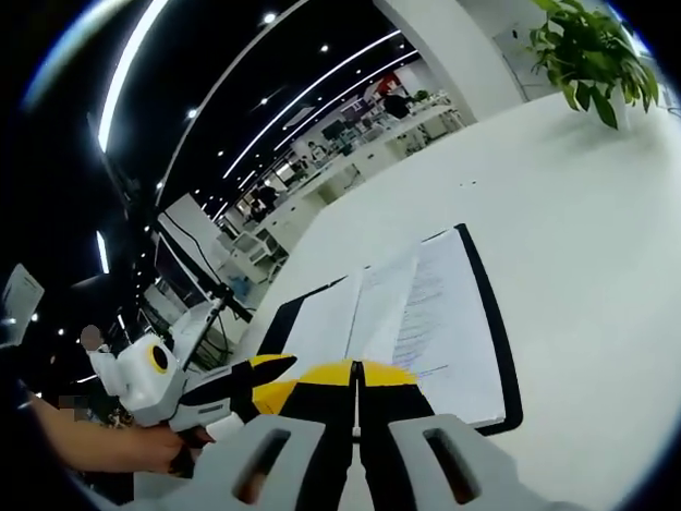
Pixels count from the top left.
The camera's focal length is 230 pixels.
**Question:** Find the depth of the point at (181, 148). I need it in mm. Roughly is fine. Tell me briefly.
**Answer:** It's 2640 millimetres away.

**Question:** Looking at this photo, what's the depth of the point at (453, 150), in mm? Roughly is fine. Tell me briefly.
**Answer:** Somewhere near 657 millimetres.

**Question:** Does the point at (229, 279) fall at a range of less than 7000 millimetres from the camera? Answer yes or no.
**Answer:** yes

**Question:** What depth would a depth sensor at the camera report for the point at (306, 283), in mm? Roughly is fine. Tell me briefly.
**Answer:** 598 millimetres from the camera.

**Question:** From the camera's viewpoint, is the point at (397, 133) closer in than the point at (524, 233)? Answer yes or no.
**Answer:** no

**Question:** From the camera, how far is the point at (465, 206), in mm? Roughly is fine. Tell me briefly.
**Answer:** The point at (465, 206) sits about 383 millimetres away.

**Question:** How far is the point at (465, 206) to the point at (181, 148), in mm? Roughly is fine. Tell me briefly.
**Answer:** Around 3859 millimetres.

